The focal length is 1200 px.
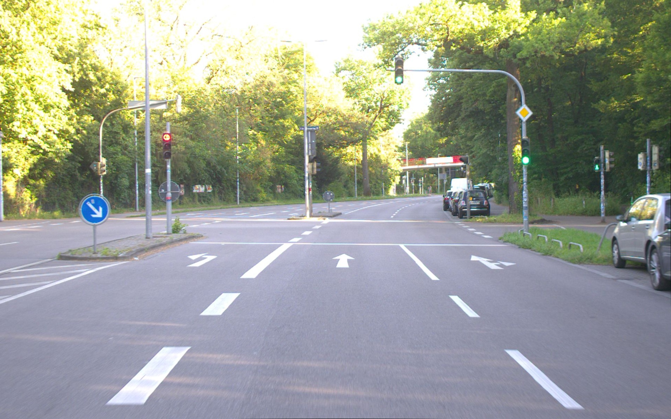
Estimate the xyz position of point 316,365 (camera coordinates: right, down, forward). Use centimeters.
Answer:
(-15, 140, 1054)

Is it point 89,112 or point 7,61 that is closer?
point 7,61

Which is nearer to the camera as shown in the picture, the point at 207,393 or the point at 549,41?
the point at 207,393

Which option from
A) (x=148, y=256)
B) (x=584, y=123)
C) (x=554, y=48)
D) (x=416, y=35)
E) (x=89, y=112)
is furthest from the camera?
(x=584, y=123)

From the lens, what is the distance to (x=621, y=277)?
849 inches

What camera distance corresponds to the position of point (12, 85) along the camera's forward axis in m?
52.6

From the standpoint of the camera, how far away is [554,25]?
1991 inches

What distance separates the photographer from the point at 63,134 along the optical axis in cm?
5980

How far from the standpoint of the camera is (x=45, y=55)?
53.2 m

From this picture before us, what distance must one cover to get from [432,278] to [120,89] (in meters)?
47.7

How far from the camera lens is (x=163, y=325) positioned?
1348 cm

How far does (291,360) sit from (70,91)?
46.5 metres

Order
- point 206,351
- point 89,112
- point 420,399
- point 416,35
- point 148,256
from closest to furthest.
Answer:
point 420,399 < point 206,351 < point 148,256 < point 416,35 < point 89,112

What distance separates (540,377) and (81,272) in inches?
508

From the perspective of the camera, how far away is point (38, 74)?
55.1 m

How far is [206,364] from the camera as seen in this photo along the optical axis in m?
10.5

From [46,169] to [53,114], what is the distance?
540 cm

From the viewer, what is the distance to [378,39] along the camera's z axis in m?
54.1

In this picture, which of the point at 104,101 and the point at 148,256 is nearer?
the point at 148,256

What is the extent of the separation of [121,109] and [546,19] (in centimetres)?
2510

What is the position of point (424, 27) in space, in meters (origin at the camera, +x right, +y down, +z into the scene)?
(3.93, -7.57, 51.31)

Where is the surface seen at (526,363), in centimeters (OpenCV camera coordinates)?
(173, 141, 1074)

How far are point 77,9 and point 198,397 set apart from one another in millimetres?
49062
